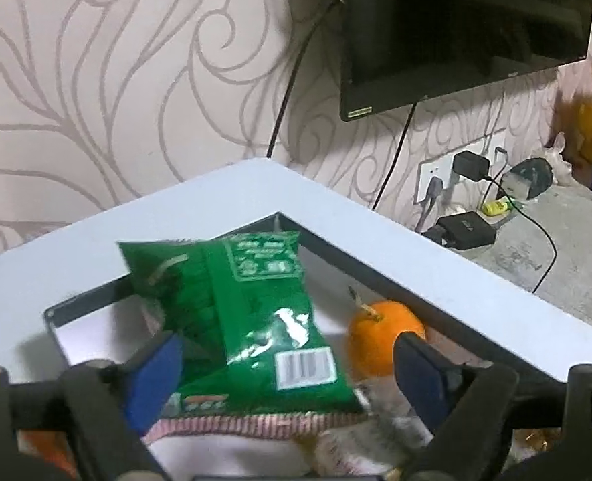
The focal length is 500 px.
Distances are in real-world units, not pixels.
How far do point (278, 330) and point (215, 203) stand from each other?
0.231 meters

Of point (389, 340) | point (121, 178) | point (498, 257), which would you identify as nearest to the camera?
point (389, 340)

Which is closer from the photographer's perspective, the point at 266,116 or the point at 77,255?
the point at 77,255

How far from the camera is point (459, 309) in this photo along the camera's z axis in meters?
0.317

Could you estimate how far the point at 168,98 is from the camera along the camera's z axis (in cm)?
54.1

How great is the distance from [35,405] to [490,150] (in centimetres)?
112.3

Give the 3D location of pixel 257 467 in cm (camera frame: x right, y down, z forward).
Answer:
(-1.7, 10.3, 20.9)

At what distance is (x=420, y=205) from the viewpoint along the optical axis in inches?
38.25

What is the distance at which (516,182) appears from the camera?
1.157 metres

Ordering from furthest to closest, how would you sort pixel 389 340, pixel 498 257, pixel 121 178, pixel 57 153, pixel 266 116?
pixel 498 257 > pixel 266 116 > pixel 121 178 > pixel 57 153 > pixel 389 340

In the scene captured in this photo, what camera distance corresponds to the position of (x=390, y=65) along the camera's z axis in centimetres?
62.8

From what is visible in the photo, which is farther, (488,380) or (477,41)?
(477,41)

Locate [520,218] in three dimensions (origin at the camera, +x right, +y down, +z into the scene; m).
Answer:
(0.526, -0.048, 1.082)

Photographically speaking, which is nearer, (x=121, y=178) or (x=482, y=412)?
(x=482, y=412)

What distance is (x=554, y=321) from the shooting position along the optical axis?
302mm

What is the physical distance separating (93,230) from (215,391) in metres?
0.240

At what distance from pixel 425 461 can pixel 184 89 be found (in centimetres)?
54.5

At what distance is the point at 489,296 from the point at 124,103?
415 millimetres

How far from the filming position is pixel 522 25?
2.645ft

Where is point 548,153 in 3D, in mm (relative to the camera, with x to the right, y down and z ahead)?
(694, -233, 1227)

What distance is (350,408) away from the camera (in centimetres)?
21.1

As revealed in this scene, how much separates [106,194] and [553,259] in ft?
2.862

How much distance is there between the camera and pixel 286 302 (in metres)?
0.231
